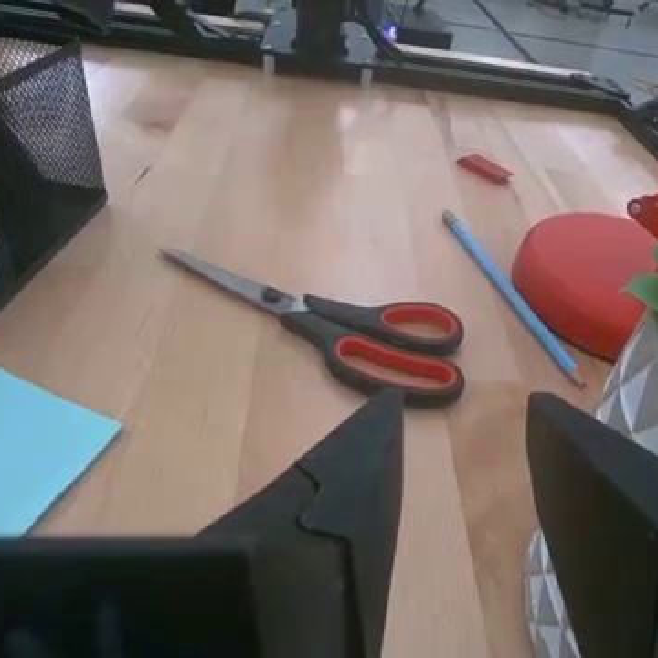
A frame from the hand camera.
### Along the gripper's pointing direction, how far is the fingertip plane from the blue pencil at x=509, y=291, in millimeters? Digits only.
257

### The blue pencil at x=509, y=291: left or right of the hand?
right

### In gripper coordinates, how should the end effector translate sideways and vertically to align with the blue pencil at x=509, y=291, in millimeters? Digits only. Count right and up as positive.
50, -54

